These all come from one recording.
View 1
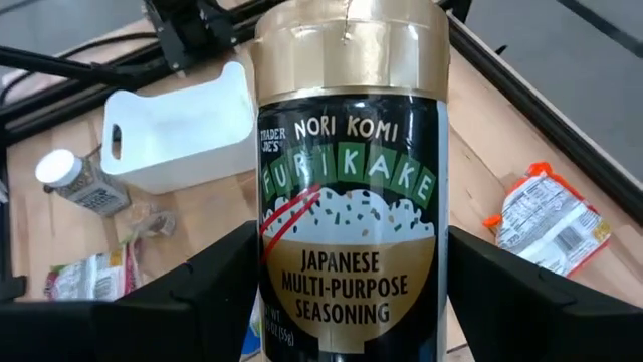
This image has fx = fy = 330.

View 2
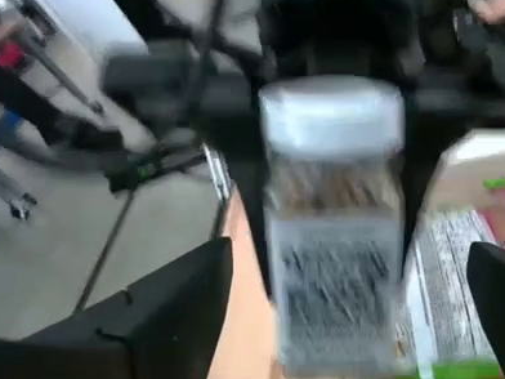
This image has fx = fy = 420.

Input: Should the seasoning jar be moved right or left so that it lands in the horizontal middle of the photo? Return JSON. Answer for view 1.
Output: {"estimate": "right"}
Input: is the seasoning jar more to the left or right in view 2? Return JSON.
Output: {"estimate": "right"}
